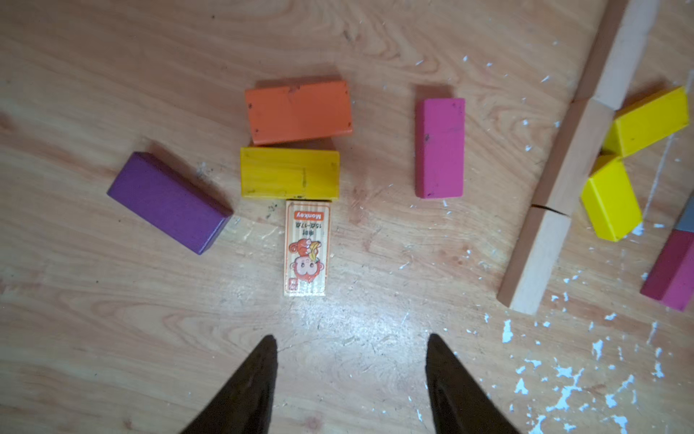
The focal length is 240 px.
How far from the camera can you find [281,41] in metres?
0.151

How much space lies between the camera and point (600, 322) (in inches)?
8.46

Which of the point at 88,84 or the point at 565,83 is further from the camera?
the point at 565,83

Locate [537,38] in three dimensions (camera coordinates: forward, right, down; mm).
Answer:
(172, 132, -114)

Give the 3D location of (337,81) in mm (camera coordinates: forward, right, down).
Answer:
(146, -8, -72)

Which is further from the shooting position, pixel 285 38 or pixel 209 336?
pixel 209 336

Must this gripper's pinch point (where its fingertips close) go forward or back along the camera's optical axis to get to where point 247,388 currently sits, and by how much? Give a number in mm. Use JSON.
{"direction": "back", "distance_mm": 24}

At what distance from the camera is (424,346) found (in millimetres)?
196

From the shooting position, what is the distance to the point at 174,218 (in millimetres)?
145

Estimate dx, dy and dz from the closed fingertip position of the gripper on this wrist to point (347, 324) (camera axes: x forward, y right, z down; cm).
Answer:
(8.9, -0.3, 3.1)

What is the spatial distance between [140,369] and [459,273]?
23.9 cm

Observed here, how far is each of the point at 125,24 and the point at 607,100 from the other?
12.39 inches

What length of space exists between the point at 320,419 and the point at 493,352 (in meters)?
0.151

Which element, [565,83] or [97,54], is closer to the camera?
[97,54]

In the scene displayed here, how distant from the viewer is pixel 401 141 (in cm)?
17.0

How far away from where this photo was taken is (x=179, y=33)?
14.4cm

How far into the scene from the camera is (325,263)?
161 millimetres

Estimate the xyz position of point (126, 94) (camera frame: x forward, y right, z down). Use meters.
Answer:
(0.145, -0.134, -0.064)

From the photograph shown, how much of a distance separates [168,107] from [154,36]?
0.123ft

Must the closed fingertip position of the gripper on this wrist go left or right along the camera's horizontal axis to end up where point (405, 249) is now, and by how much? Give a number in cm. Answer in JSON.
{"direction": "right", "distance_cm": 4.0}

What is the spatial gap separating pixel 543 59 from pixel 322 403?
29.2 centimetres

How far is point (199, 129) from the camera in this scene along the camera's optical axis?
6.02 inches

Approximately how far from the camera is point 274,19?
0.149 m

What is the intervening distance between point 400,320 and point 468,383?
0.410ft

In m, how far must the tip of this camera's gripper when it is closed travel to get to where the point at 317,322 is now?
0.094
